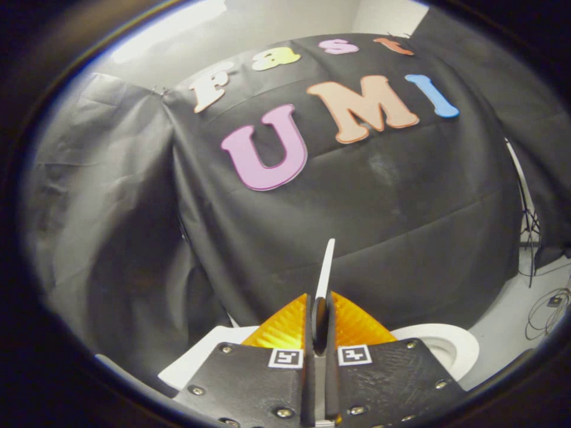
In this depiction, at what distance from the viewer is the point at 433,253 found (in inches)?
20.54

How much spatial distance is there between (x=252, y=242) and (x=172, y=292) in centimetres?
36.0

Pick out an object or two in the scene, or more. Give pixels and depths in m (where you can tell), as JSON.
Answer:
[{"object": "pale floor", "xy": [502, 321]}, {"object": "black cloth wall", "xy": [383, 226], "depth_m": 0.582}]

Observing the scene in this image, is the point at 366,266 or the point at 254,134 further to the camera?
the point at 254,134

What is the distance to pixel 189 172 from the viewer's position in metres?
0.728

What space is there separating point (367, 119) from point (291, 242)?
1.880ft

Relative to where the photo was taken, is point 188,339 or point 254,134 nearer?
point 188,339

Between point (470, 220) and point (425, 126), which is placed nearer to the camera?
point (470, 220)

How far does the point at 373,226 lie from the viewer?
1.947ft

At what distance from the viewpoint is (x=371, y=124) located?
570 mm

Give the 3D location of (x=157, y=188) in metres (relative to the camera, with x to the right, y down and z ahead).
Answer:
(-0.463, -0.109, 0.587)

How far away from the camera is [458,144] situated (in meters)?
0.487

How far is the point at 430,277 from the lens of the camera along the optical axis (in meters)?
0.519

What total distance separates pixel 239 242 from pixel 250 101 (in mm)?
658

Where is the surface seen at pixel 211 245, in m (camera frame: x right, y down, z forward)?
(-0.265, 0.122, 0.650)

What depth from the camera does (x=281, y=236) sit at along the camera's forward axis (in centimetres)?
68.2

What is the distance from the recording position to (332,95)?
0.590 meters

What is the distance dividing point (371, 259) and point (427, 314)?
1.251 feet
